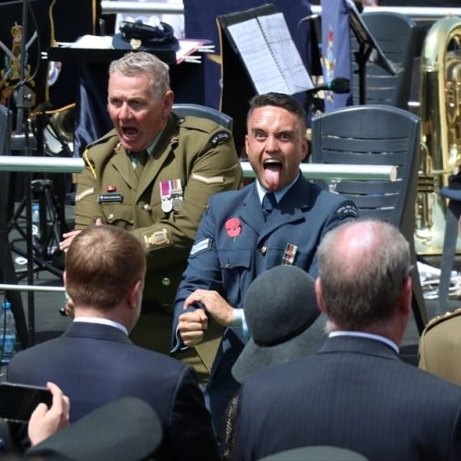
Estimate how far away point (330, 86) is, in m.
17.672
